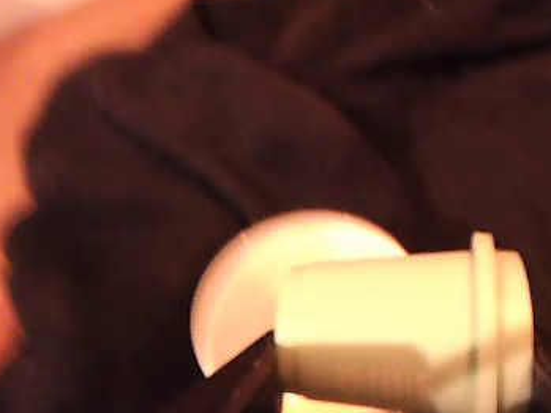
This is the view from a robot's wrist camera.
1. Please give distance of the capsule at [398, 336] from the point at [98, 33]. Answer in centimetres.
Around 43.9 cm.
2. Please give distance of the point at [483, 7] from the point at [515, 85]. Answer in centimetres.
Around 5.6 cm.
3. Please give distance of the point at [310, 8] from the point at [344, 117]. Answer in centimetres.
Around 10.7 cm.
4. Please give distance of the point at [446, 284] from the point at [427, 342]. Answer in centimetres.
Around 0.9 cm.
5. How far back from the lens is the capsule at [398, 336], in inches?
Around 4.1 in.
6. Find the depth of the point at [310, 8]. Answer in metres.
Around 0.444 m.
